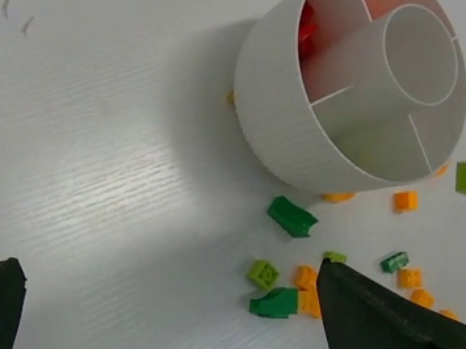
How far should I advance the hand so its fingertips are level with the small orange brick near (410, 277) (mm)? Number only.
151
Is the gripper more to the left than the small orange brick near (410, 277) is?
Yes.
